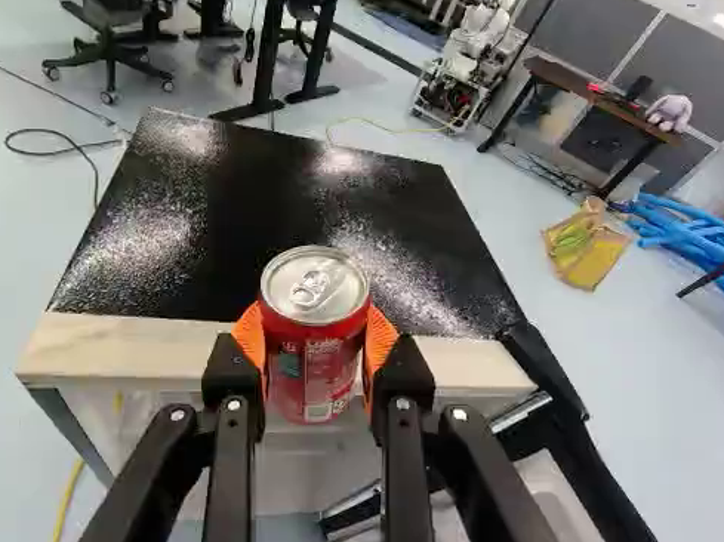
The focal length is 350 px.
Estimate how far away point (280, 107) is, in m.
2.355
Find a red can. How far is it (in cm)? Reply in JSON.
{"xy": [313, 290], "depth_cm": 18.6}
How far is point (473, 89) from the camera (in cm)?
255.8
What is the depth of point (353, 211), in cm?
45.7
